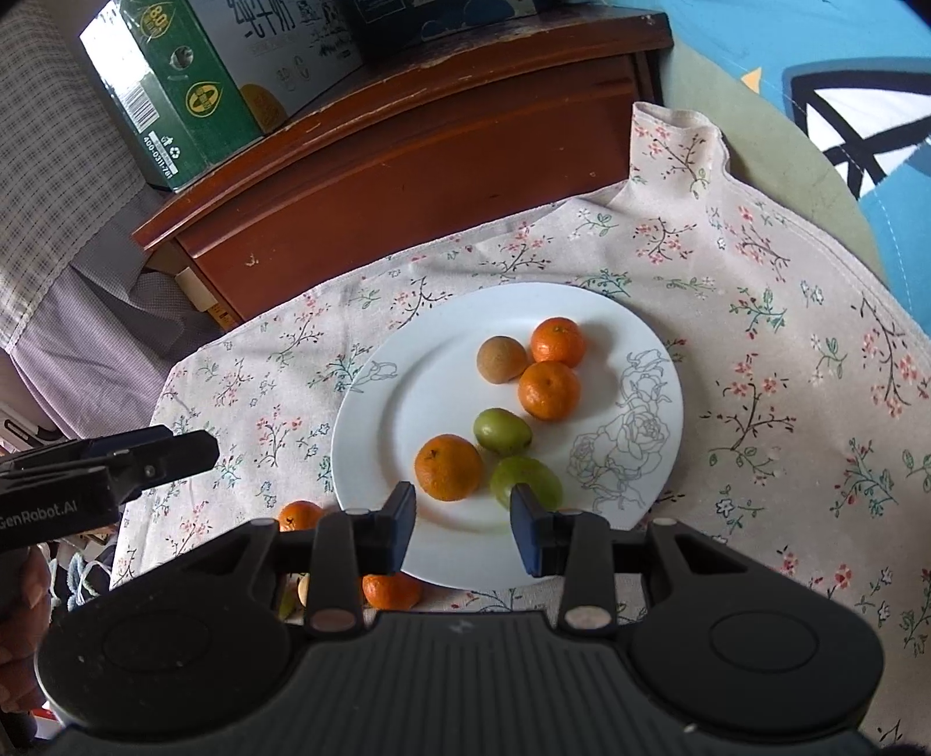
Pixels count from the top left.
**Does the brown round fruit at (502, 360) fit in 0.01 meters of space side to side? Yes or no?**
no

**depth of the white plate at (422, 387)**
Estimated at 28.1 centimeters.

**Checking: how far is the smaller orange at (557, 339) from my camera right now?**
23.7 centimeters.

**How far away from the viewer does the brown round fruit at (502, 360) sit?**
25.0 centimeters from the camera.

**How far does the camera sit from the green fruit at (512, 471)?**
19.9 centimeters from the camera.

